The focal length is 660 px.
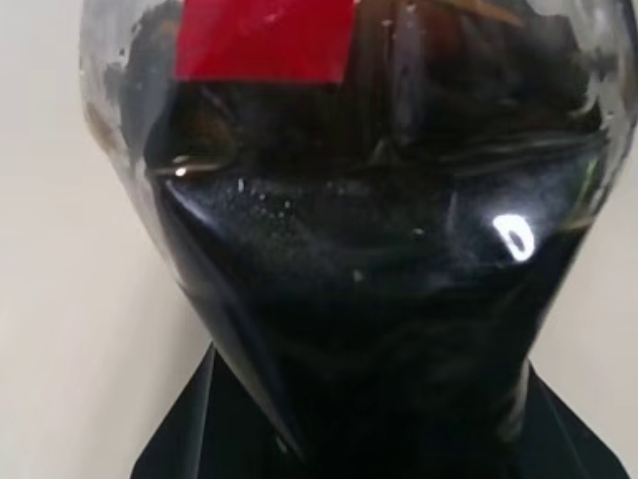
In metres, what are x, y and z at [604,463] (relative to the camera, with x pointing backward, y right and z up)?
(-0.069, 0.030, -0.024)

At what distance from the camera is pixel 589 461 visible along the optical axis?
6.9 cm

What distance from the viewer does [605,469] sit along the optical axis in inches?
2.70

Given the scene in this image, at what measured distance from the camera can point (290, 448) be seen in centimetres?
6.3

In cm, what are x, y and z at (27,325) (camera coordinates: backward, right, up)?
(-17.4, -7.9, -2.3)

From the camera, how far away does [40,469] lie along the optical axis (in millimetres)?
142

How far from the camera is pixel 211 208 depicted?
0.061 metres

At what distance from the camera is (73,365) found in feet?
0.535

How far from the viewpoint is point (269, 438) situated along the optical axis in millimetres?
67

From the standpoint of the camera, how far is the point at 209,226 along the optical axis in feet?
0.198

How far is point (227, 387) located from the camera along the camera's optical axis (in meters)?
0.071
